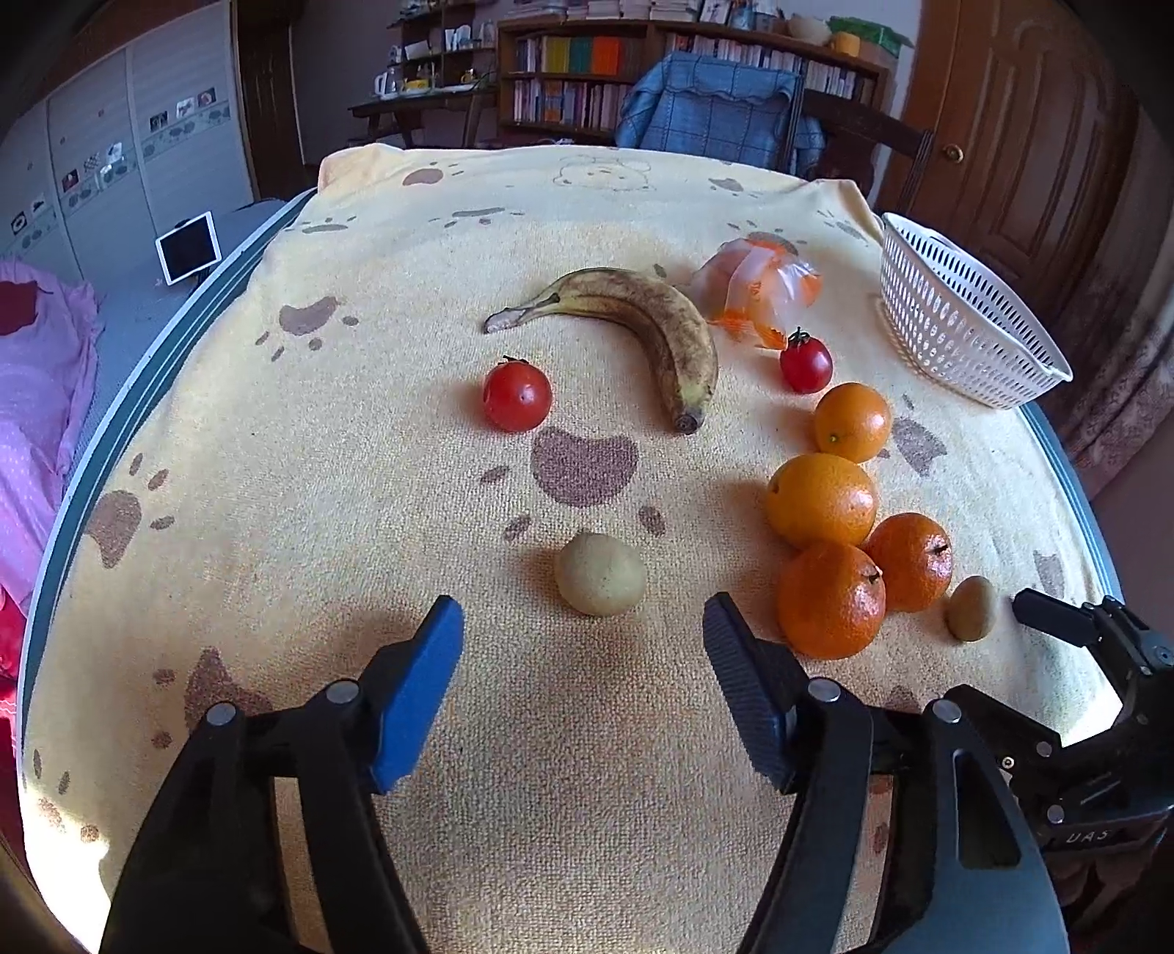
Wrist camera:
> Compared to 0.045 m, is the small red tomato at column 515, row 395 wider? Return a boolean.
False
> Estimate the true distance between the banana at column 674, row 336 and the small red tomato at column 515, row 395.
Approximately 0.078 m
